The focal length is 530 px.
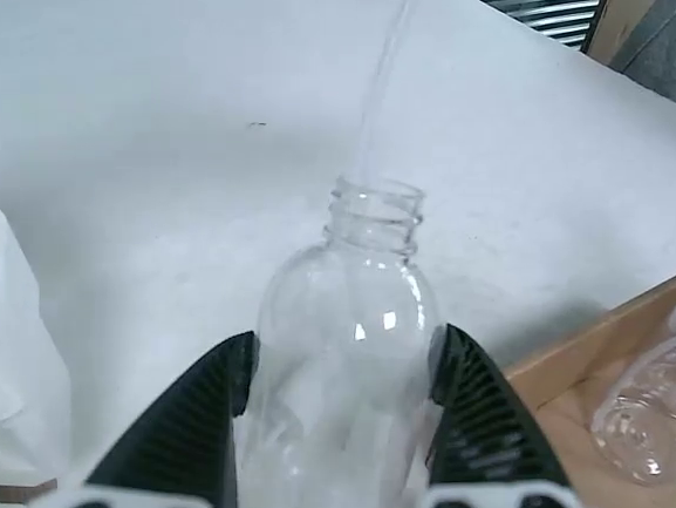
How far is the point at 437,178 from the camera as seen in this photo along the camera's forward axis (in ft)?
1.146

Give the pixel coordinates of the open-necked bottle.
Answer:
(341, 392)

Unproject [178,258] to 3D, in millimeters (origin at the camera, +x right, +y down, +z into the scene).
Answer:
(-83, 2, 278)

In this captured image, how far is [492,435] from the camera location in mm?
93

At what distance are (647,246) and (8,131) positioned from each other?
404 mm

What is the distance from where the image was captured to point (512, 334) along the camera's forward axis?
0.865ft

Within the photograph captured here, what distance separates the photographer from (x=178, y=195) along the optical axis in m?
0.313

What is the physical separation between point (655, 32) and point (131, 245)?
1.549 ft

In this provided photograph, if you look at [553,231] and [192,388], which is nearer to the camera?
[192,388]

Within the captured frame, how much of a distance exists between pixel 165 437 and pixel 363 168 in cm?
27.5

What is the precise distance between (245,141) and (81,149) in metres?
0.100

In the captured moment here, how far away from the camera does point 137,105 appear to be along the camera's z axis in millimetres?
374

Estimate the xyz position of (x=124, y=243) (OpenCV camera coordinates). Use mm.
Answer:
(-112, -5, 282)

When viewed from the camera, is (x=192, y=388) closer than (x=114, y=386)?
Yes

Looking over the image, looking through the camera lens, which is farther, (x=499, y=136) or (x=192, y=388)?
(x=499, y=136)

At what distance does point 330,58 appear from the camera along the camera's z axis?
17.89 inches

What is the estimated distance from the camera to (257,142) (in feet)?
1.173

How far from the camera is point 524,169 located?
0.367 m
